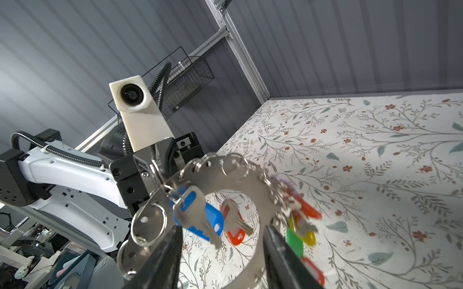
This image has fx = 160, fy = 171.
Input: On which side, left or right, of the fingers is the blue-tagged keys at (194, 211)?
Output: Left.
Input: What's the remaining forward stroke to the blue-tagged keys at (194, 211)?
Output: 0.6 inches.
